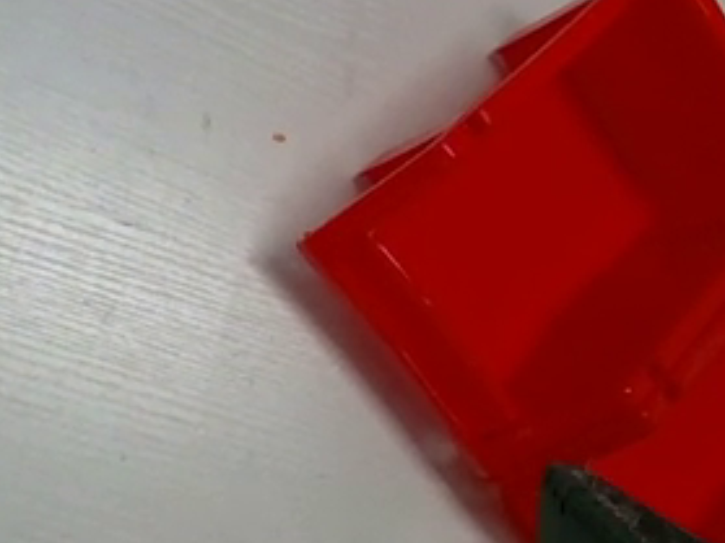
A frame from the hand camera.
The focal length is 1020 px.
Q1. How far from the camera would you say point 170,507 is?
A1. Roughly 0.368 m.

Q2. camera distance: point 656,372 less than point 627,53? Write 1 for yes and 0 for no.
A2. 1

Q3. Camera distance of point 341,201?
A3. Roughly 0.418 m.

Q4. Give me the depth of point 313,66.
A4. Roughly 0.420 m.

